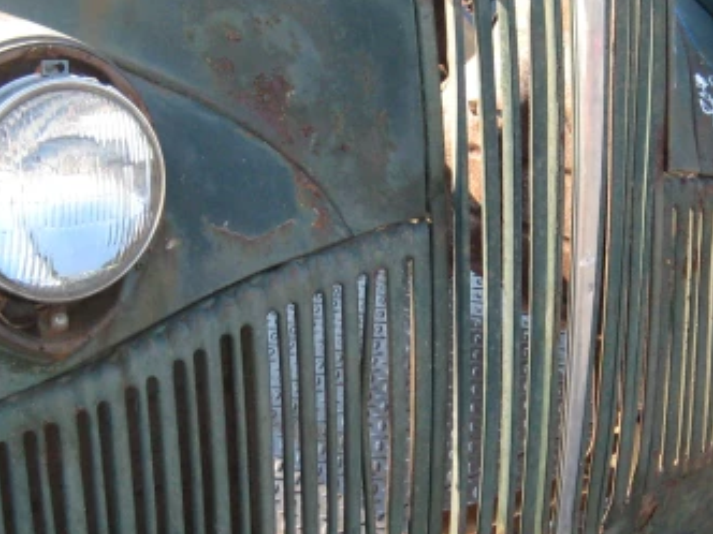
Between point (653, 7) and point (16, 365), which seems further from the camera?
point (653, 7)

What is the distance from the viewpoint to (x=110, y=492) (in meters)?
1.80

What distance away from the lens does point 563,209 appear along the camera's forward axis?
6.49 feet

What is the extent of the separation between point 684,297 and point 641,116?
11.2 inches

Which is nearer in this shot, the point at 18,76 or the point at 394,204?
the point at 18,76

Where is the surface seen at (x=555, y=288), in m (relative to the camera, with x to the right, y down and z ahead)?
(0.26, 0.03, 1.97)

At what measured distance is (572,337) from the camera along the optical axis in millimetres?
2017

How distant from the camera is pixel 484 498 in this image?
201cm

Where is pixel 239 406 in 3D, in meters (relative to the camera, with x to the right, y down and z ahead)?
(-0.14, 0.17, 1.84)

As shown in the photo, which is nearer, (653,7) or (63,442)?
(63,442)

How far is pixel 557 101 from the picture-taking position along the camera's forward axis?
76.8 inches

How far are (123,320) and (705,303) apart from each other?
908 millimetres

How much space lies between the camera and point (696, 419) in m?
2.23

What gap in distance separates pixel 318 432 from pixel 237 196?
0.32 meters

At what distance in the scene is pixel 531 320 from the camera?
6.56ft

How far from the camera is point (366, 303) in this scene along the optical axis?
193cm

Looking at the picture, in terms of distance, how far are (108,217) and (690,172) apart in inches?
36.7

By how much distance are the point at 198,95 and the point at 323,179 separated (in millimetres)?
185

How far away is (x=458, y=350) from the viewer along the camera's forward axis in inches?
77.7

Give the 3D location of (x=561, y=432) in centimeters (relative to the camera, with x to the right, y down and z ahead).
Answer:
(28, 22, 204)

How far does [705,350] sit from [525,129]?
0.44m
